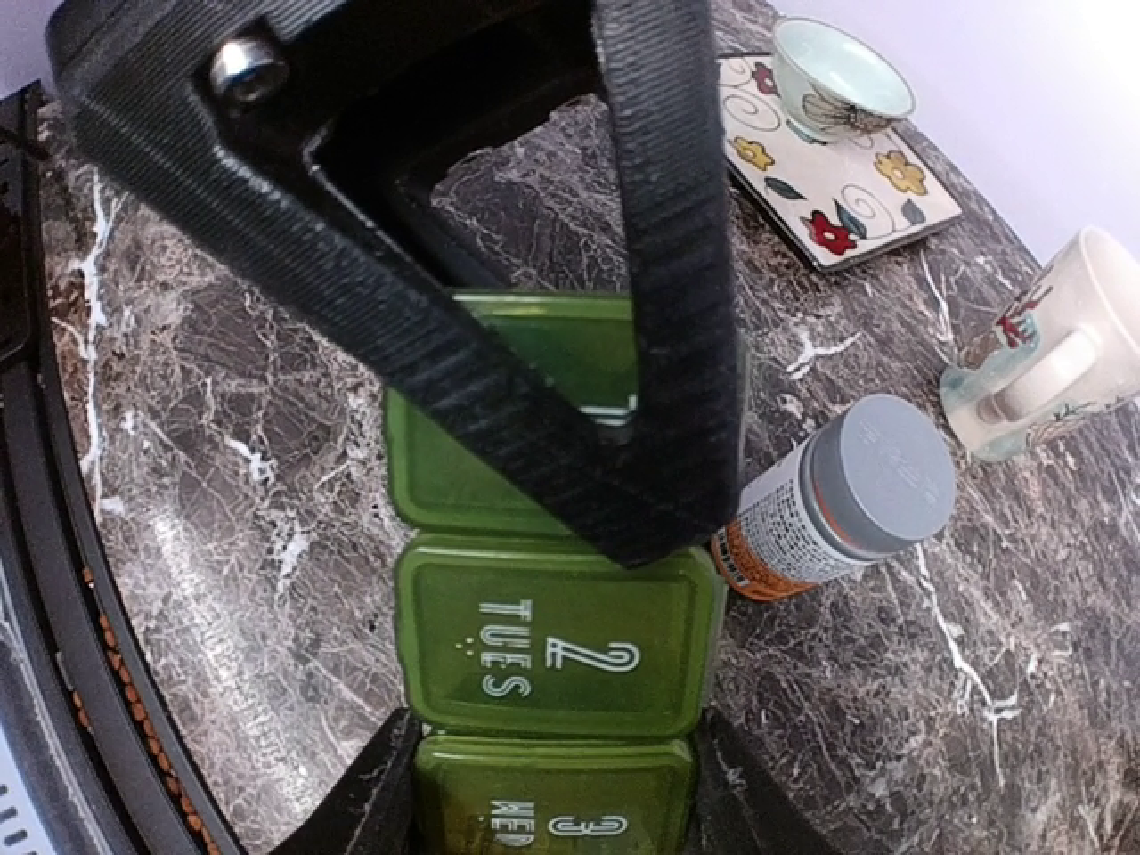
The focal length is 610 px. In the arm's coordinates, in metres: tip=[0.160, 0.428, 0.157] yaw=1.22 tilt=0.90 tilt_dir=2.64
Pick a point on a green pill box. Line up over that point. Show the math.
Green pill box: at (492, 797)
Going straight down, the gripper lands at: (555, 738)
Error right in the image ≈ -0.011 m
Error up in the image ≈ -0.008 m
Image right, in the arm's axes = (cos(yaw), sin(yaw)) = (cos(1.22), sin(1.22)) = (0.344, 0.939)
Image up, in the arm's axes = (-sin(yaw), cos(yaw)) = (-0.939, 0.344)
Move = error right * image right + error up * image up = -0.011 * (0.344, 0.939) + (-0.008) * (-0.939, 0.344) = (0.004, -0.013) m
New position = tip + move = (0.160, 0.428) + (0.004, -0.013) = (0.164, 0.415) m
Distance to move = sqrt(0.004^2 + (-0.013)^2) = 0.014 m
Lined up before moving (within 0.02 m)? 0.014 < 0.02, so yes
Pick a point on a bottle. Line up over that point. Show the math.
Bottle: at (864, 490)
Going straight down, the gripper lands at: (555, 738)
Error right in the image ≈ 0.102 m
Error up in the image ≈ 0.062 m
Image right, in the arm's axes = (cos(yaw), sin(yaw)) = (cos(1.22), sin(1.22)) = (0.344, 0.939)
Image up, in the arm's axes = (-sin(yaw), cos(yaw)) = (-0.939, 0.344)
Move = error right * image right + error up * image up = 0.102 * (0.344, 0.939) + 0.062 * (-0.939, 0.344) = (-0.023, 0.117) m
New position = tip + move = (0.160, 0.428) + (-0.023, 0.117) = (0.137, 0.545) m
Distance to move = sqrt((-0.023)^2 + 0.117^2) = 0.119 m
Lined up before moving (within 0.02 m)? 0.119 >= 0.02, so no
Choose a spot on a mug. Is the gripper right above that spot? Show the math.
Mug: at (1055, 364)
Going straight down, the gripper lands at: (555, 738)
Error right in the image ≈ 0.230 m
Error up in the image ≈ 0.120 m
Image right, in the arm's axes = (cos(yaw), sin(yaw)) = (cos(1.22), sin(1.22)) = (0.344, 0.939)
Image up, in the arm's axes = (-sin(yaw), cos(yaw)) = (-0.939, 0.344)
Move = error right * image right + error up * image up = 0.230 * (0.344, 0.939) + 0.120 * (-0.939, 0.344) = (-0.034, 0.257) m
New position = tip + move = (0.160, 0.428) + (-0.034, 0.257) = (0.126, 0.685) m
Distance to move = sqrt((-0.034)^2 + 0.257^2) = 0.259 m
Lined up (within 0.02 m)? 0.259 >= 0.02, so no
